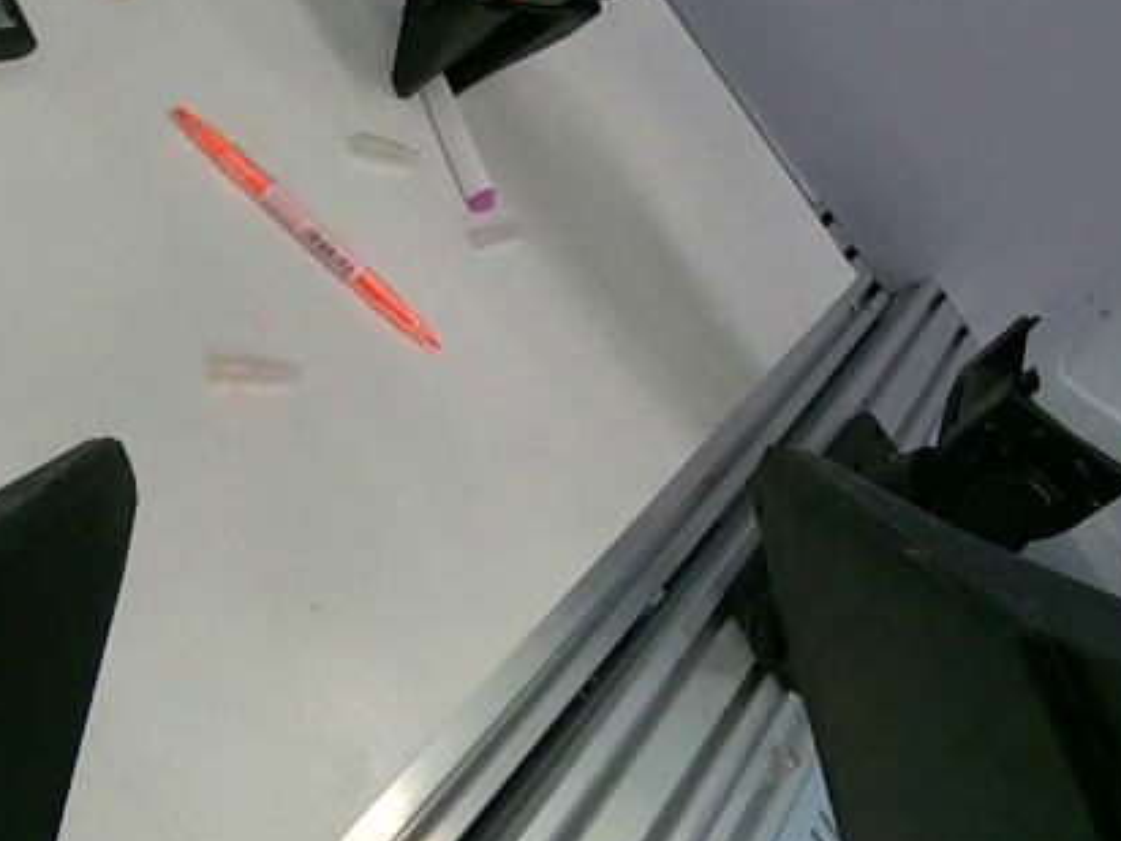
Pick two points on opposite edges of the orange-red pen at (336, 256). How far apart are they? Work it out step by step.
Real span ≈ 13.6 cm
Endpoints: (176, 109), (434, 346)
Apparent span = √((434 - 176)² + (346 - 109)²) = 350 px
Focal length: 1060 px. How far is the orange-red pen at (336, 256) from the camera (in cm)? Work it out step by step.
Distance from the camera = focal length × real span / apparent span = 1060 × 13.6 / 350 = 41.2 cm
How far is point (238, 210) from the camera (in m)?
0.401
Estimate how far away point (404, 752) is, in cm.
34.6
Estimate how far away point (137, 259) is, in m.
0.365
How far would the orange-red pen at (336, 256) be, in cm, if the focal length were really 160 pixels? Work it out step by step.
Distance from the camera = focal length × real span / apparent span = 160 × 13.6 / 350 = 6.2 cm
